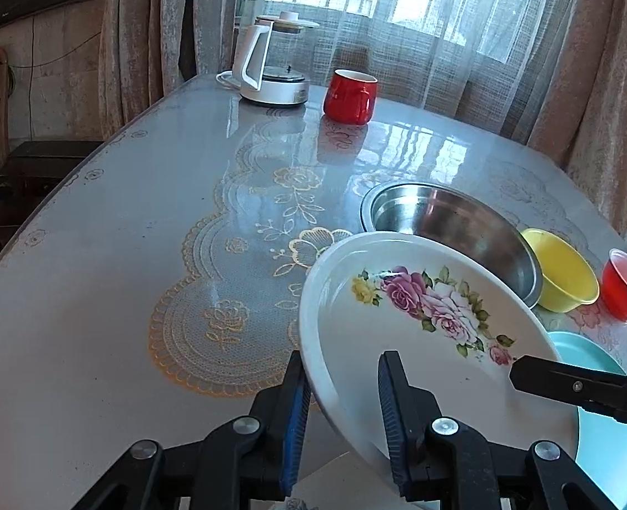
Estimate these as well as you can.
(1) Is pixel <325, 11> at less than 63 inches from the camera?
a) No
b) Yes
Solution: b
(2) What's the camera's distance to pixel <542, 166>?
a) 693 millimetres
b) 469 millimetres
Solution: a
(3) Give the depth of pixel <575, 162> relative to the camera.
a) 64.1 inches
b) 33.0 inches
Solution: b
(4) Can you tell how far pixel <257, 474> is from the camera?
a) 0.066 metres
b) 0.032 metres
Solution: a
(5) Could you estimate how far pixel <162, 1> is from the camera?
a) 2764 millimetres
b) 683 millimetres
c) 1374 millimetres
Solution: b
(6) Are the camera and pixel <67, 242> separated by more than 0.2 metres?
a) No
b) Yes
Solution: b
